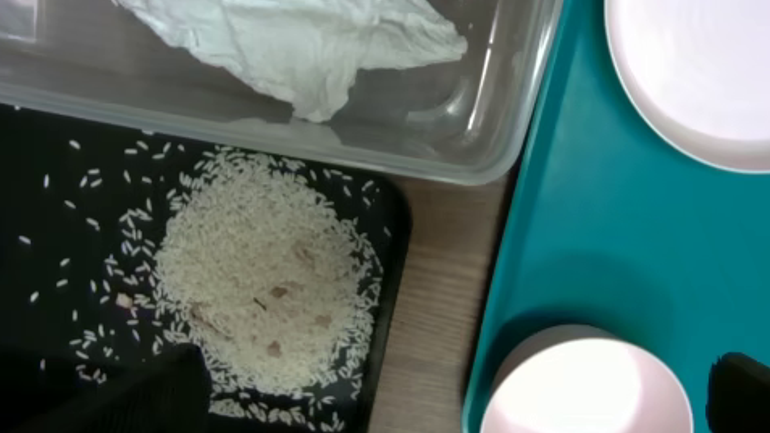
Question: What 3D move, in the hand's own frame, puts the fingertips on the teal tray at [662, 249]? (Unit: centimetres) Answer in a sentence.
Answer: In the end effector's own frame, reaching the teal tray at [662, 249] takes a move of 12.4 centimetres to the right, 10.4 centimetres down and 20.4 centimetres forward.

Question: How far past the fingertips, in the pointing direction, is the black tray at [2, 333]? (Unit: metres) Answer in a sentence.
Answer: The approach-axis offset between the TCP and the black tray at [2, 333] is 0.167 metres.

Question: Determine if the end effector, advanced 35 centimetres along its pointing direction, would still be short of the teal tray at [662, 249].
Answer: no

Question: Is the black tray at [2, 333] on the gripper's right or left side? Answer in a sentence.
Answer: With the gripper as reference, the black tray at [2, 333] sits to the left.

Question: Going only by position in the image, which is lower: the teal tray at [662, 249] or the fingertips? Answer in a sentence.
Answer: In the image, the fingertips appear lower than the teal tray at [662, 249].

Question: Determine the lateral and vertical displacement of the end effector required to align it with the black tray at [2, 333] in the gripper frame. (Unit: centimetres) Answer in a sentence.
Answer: The in-plane displacement from the gripper axis to the black tray at [2, 333] amounts to 27.3 centimetres to the left and 14.0 centimetres down.

